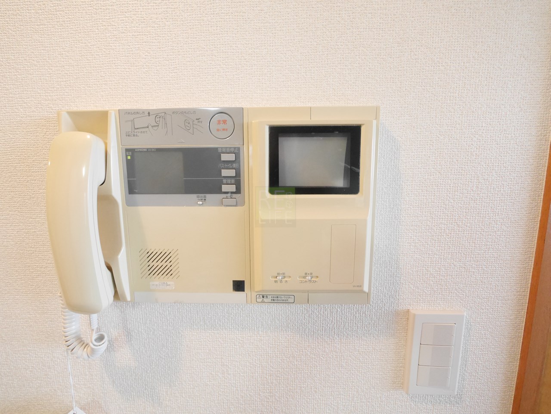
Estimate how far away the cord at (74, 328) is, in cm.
27.2
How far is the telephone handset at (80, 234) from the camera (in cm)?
23.4
